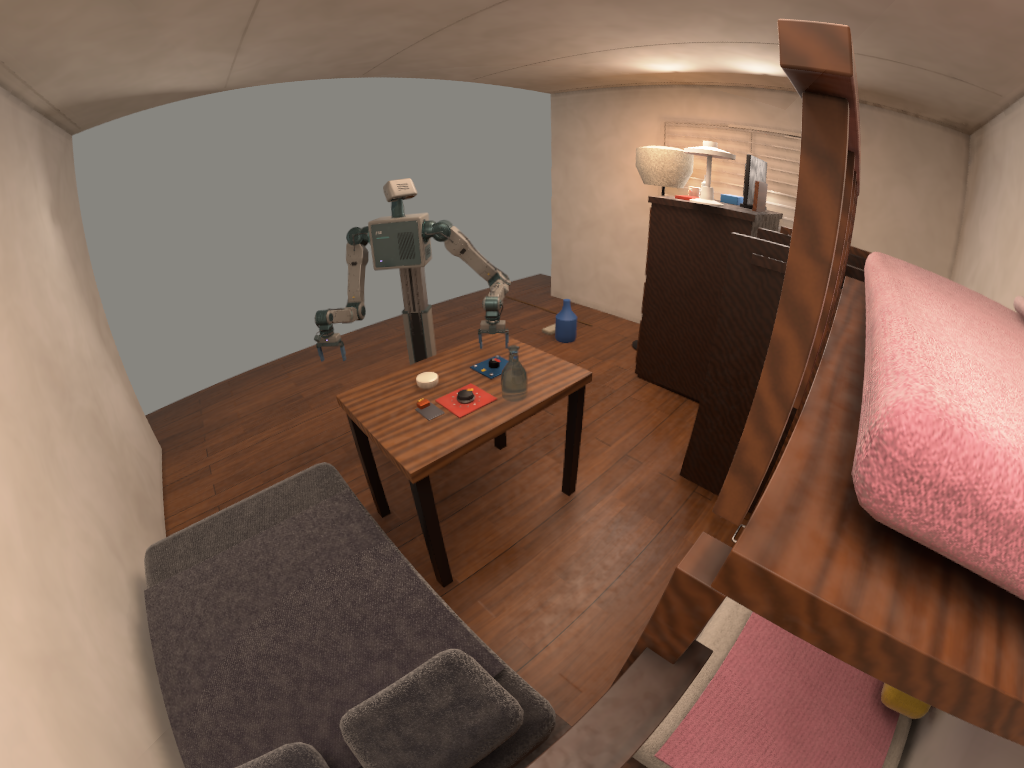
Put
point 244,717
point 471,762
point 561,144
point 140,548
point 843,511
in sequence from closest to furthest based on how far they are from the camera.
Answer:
point 843,511, point 471,762, point 244,717, point 140,548, point 561,144

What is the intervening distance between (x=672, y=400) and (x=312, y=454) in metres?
2.793

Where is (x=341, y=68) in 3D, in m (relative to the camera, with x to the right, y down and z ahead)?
(-1.312, -2.428, 2.261)

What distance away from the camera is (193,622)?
0.937m

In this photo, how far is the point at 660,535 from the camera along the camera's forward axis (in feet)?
6.508

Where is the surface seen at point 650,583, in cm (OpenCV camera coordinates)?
(67.4, 97.0, 173.0)

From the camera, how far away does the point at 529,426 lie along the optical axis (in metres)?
2.883

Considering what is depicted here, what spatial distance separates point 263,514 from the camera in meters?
1.444

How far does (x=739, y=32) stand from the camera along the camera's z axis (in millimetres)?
1422

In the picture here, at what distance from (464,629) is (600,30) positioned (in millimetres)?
3126

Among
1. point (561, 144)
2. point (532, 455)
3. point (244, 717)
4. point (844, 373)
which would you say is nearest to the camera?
point (844, 373)

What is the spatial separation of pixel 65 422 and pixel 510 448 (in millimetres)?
2613

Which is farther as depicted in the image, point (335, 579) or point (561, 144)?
point (561, 144)

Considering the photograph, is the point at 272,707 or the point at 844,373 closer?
the point at 844,373

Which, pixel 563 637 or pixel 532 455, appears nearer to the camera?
pixel 563 637

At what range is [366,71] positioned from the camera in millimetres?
2481

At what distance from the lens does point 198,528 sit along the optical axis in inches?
52.24

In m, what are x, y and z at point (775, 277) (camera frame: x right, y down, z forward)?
(1.172, -0.474, 1.498)

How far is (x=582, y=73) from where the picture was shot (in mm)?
2976

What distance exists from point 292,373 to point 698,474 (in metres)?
3.694

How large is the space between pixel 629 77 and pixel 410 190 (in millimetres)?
2743

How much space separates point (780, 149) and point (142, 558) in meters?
5.324

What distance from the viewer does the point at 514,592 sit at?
5.705ft
